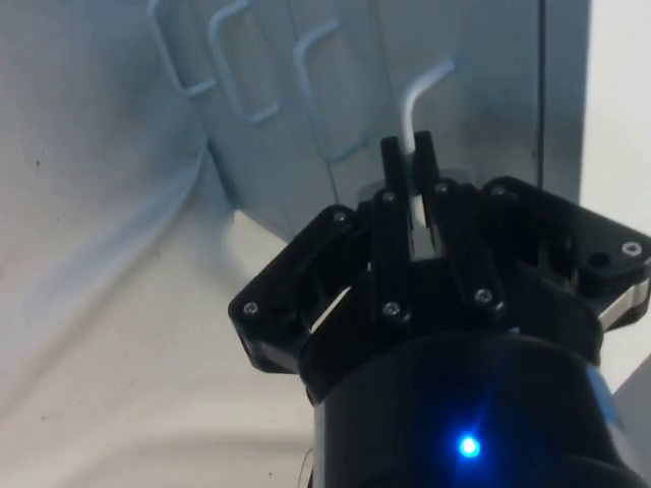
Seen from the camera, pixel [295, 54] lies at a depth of 28 centimeters.
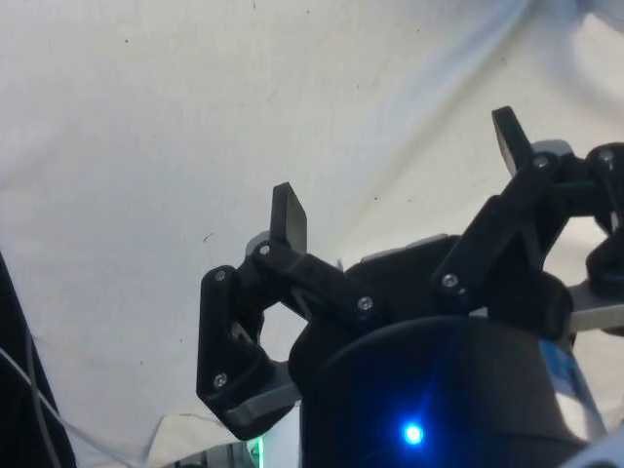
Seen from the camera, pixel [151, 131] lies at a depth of 58 centimeters.
